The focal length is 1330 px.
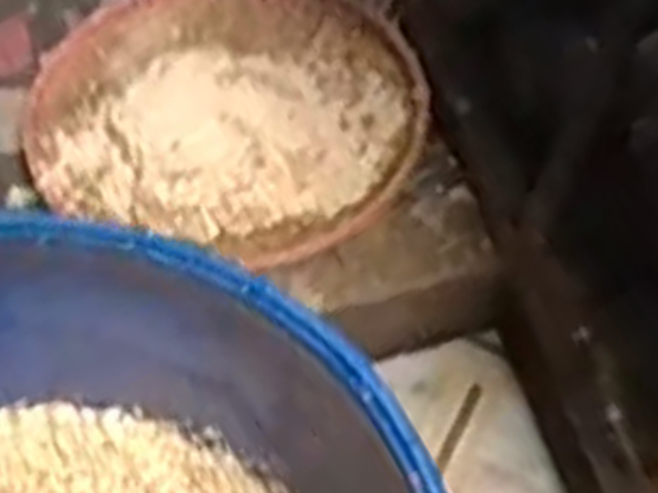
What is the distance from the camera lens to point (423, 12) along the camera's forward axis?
4.652 ft

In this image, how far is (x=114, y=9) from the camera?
1425 mm

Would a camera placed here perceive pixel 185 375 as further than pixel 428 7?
No

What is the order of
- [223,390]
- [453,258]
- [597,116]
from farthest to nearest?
[453,258]
[597,116]
[223,390]

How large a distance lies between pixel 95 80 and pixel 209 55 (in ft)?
0.402

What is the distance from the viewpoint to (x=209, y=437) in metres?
1.113

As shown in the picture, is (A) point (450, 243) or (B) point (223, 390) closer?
(B) point (223, 390)

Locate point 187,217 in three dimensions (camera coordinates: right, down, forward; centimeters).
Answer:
(-13.8, -2.8, 129.4)

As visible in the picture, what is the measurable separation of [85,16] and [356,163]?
0.352 meters

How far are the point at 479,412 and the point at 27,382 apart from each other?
480 mm

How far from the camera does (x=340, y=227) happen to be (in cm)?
126.0

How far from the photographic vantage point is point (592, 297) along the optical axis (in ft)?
3.746

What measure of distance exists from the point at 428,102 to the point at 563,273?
0.752 feet

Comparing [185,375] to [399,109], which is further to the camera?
[399,109]

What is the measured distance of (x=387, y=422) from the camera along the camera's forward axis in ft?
2.413

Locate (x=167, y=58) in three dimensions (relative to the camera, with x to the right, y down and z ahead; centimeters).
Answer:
(-16.5, -19.2, 135.4)

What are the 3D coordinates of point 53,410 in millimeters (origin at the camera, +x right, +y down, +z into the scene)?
(-234, 140, 1122)

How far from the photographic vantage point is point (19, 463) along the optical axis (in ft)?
3.680

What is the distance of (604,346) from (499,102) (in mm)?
310

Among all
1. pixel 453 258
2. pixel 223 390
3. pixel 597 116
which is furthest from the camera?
pixel 453 258

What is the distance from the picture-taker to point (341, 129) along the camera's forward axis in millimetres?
1357

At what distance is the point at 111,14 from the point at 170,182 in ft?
0.789

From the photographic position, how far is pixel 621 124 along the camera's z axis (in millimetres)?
1086
